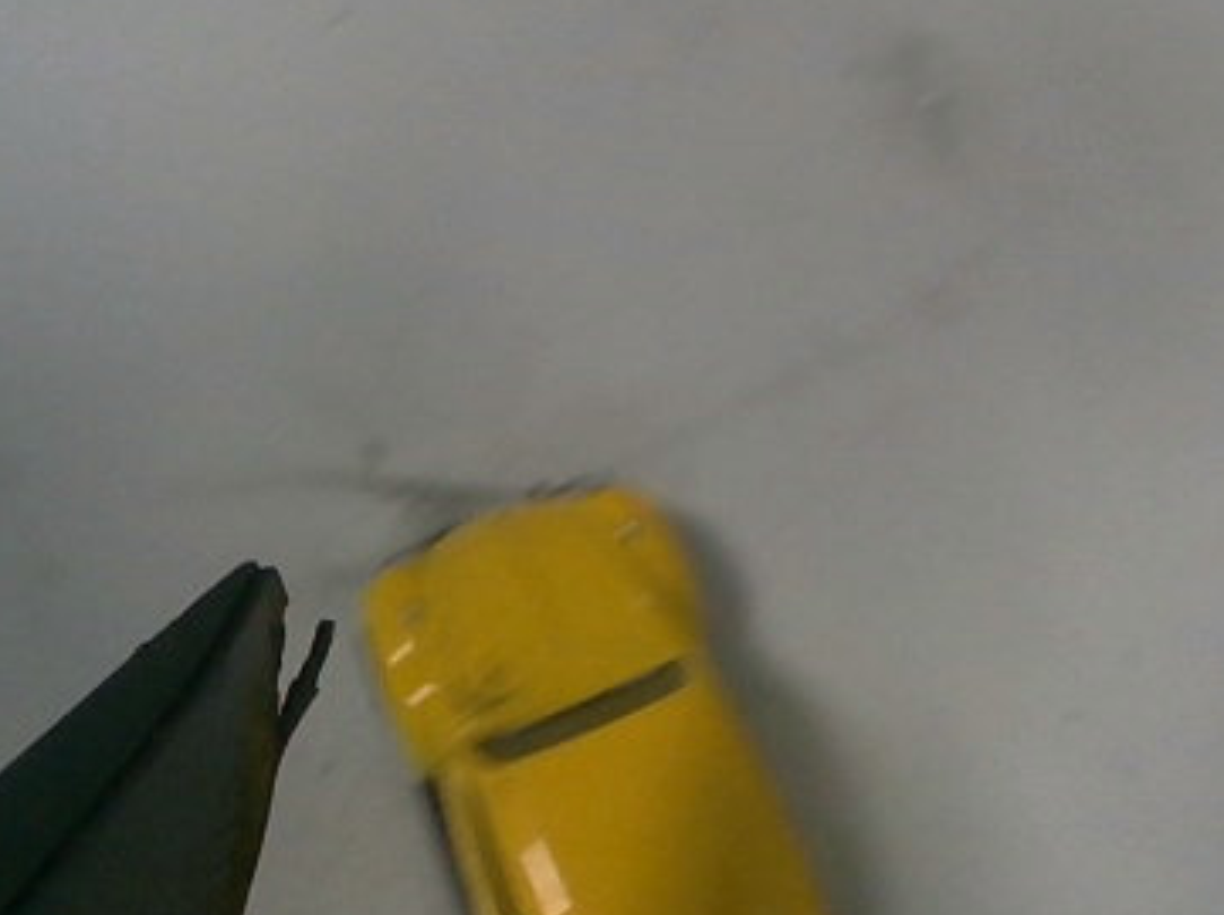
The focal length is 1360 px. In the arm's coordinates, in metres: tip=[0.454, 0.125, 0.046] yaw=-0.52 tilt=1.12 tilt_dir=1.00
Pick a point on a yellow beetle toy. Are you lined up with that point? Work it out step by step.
Yellow beetle toy: at (598, 798)
Where the gripper would land if it went straight down: (656, 810)
Offset right in the image ≈ -0.007 m
Offset up in the image ≈ 0.000 m
Image right, in the arm's axes = (cos(yaw), sin(yaw)) = (cos(-0.52), sin(-0.52)) = (0.868, -0.497)
Image up, in the arm's axes = (-sin(yaw), cos(yaw)) = (0.497, 0.868)
Move = offset right × image right + offset up × image up = -0.007 × (0.868, -0.497) + 0.000 × (0.497, 0.868) = (-0.006, 0.003) m
Goal = tip + move = (0.454, 0.125) + (-0.006, 0.003) = (0.448, 0.128) m
Length of the move = √((-0.006)² + 0.003²) = 0.007 m
Lined up (within 0.02 m)? 0.007 < 0.02, so yes
